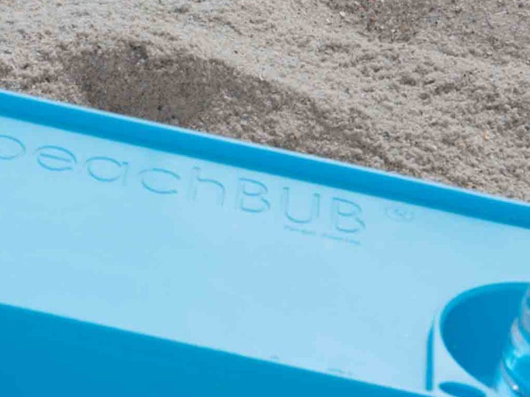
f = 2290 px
1. From where this photo was taken, how far away is the circular cup holder opening @ [479, 333]? No need to be exact. Spell it out.
sixty-six centimetres
